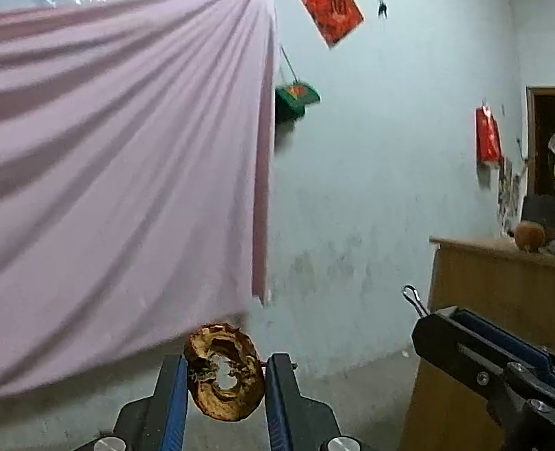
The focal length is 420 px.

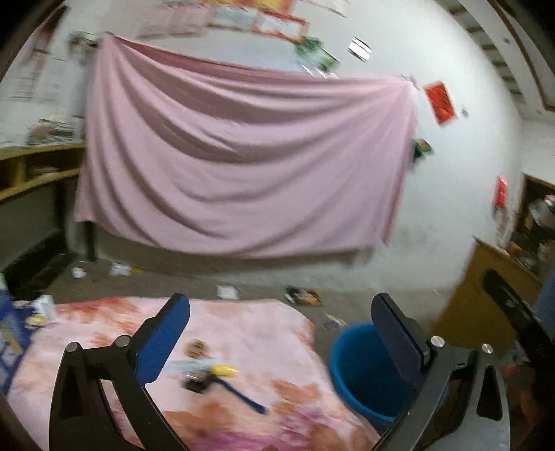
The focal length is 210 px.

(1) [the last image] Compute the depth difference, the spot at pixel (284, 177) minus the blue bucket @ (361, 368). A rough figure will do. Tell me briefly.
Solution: Looks like 563 millimeters.
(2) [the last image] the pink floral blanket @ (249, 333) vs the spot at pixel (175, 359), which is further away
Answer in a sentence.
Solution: I think the pink floral blanket @ (249, 333).
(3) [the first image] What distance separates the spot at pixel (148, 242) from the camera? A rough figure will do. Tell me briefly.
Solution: Depth: 1060 millimeters.
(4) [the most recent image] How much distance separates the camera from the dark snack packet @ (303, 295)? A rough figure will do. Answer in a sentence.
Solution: It's about 1273 millimeters away.
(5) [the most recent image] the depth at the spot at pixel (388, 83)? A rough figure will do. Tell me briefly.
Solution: About 916 millimeters from the camera.
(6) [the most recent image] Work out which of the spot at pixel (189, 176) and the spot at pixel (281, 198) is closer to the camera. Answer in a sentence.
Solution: The spot at pixel (189, 176) is closer.
